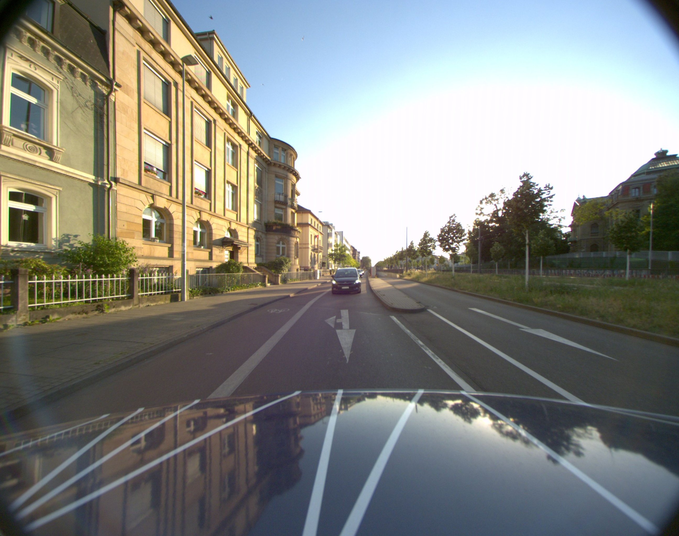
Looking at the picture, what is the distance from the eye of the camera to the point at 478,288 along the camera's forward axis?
14.7 meters

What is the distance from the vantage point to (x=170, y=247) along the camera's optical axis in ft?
45.8

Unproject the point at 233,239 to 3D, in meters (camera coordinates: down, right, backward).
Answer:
(-2.75, -9.41, -20.85)

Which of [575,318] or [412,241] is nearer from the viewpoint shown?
[575,318]

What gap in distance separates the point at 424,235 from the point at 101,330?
31473 mm

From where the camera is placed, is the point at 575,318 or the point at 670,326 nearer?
the point at 670,326

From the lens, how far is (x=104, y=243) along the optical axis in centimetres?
928

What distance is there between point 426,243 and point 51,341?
104 ft

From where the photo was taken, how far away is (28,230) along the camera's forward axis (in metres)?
11.1

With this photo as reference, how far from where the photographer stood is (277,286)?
20.3 metres

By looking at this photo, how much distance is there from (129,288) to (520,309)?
1335 centimetres

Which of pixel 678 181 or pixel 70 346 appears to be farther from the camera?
pixel 678 181

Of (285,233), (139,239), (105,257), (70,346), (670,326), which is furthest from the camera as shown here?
(285,233)

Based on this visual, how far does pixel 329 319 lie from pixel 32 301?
732 centimetres

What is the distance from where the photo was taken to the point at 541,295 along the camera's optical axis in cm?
959

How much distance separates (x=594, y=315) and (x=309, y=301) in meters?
10.4

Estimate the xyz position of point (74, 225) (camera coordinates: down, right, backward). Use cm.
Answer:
(-177, -1053, -943)

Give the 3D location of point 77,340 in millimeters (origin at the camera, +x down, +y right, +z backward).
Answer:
(1512, -5694, -5159)

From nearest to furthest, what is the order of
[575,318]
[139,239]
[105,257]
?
[575,318]
[105,257]
[139,239]

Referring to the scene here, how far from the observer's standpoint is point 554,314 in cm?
730

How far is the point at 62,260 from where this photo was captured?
8.50m

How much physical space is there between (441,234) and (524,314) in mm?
15907

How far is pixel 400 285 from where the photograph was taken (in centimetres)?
2191
